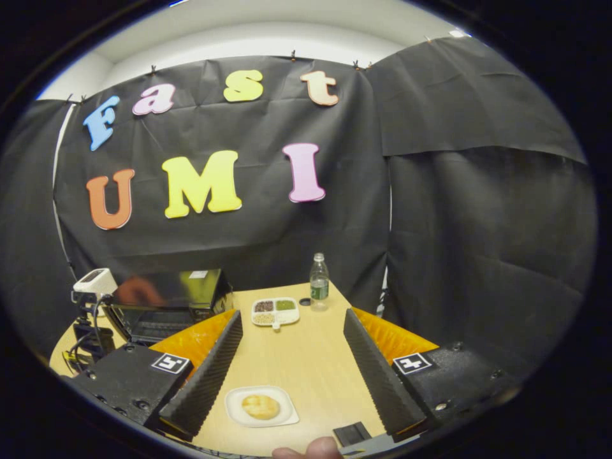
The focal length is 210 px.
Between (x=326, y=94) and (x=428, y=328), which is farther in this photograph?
(x=326, y=94)

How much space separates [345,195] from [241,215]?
1.663 ft

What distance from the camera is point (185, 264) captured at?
79.7cm

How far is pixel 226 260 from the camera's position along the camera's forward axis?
0.850 m

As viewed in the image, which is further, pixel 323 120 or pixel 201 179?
pixel 323 120

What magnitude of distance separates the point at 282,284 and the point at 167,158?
2.827ft

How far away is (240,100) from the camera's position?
77.2cm

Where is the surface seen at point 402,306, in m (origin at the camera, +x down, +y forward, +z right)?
(0.455, 0.932, 0.520)

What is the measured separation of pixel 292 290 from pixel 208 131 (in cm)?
86.9

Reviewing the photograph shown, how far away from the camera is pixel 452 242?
671mm

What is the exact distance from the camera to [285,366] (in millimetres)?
389

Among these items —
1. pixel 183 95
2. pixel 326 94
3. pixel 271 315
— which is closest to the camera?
pixel 271 315

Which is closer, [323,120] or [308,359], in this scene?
[308,359]

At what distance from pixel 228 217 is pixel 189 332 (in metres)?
0.797

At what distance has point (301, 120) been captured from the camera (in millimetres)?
874

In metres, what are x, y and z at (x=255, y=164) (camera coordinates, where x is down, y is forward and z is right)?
(-0.327, 0.851, -0.218)

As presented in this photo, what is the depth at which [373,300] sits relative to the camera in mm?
1137

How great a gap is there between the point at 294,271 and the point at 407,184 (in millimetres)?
713

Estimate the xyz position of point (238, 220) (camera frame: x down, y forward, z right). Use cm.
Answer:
(-4.6, 85.2, -29.0)

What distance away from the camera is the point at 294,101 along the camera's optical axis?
0.843 metres

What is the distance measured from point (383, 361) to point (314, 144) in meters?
0.974

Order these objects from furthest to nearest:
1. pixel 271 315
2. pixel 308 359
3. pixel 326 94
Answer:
pixel 326 94
pixel 271 315
pixel 308 359

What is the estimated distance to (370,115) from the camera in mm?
918
